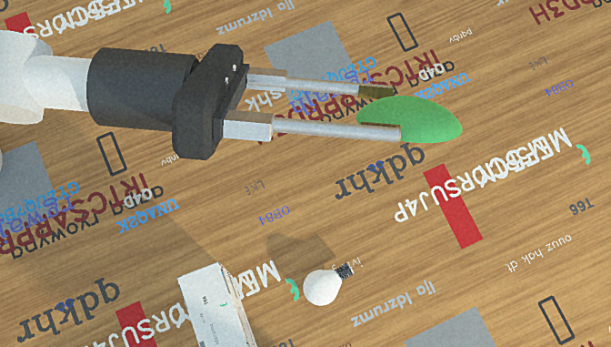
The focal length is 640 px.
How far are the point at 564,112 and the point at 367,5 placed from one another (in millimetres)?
276

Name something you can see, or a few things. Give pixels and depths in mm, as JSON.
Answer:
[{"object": "box", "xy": [217, 318], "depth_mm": 550}, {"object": "bowl", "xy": [413, 118], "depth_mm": 465}, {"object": "bulb", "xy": [325, 284], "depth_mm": 691}]

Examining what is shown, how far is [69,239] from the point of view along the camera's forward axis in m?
0.728

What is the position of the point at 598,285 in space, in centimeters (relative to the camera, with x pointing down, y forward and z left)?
(12.8, 74.1, -33.7)

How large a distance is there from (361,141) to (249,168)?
137 millimetres

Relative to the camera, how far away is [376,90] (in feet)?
1.728

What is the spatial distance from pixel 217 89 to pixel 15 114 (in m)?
0.171

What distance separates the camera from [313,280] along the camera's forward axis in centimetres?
69.4

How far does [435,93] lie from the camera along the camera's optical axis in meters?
0.787

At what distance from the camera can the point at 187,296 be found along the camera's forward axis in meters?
0.553

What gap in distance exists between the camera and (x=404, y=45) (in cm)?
80.0

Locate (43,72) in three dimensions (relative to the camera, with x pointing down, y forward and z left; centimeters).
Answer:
(-7.6, 47.9, 19.7)

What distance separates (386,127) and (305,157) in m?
0.322

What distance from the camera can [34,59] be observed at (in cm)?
48.4

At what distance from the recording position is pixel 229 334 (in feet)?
1.794
